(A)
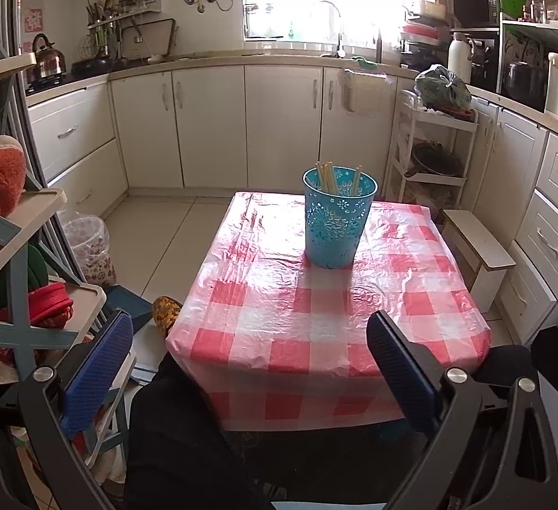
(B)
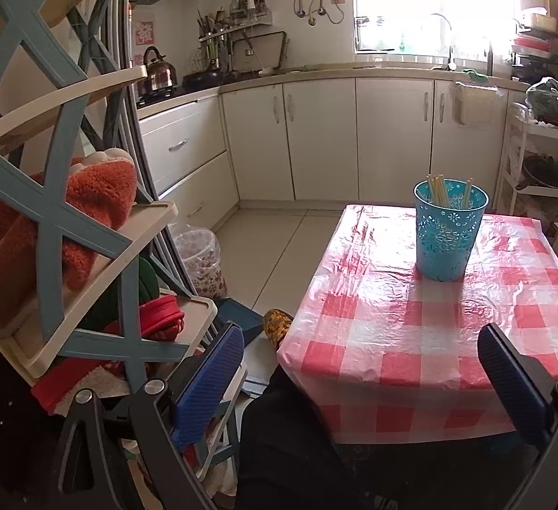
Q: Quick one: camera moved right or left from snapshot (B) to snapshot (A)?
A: right
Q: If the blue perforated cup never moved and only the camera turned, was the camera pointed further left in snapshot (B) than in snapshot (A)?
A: yes
